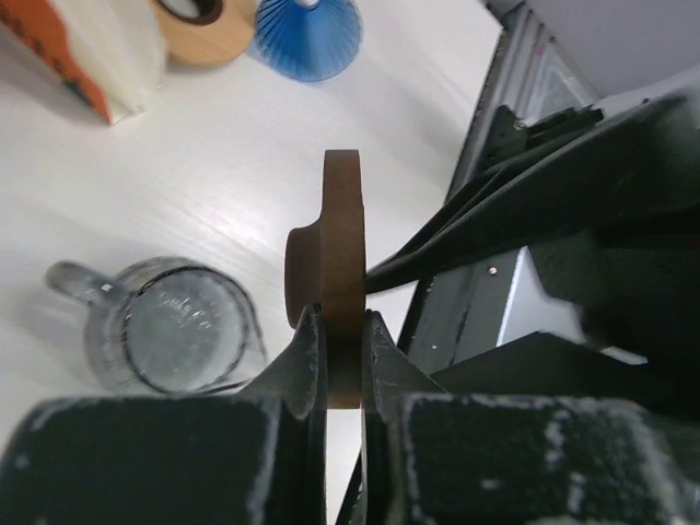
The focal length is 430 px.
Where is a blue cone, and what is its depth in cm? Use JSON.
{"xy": [307, 43], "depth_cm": 42.3}
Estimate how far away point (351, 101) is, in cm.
45.3
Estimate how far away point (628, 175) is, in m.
0.10
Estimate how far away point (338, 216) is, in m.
0.13
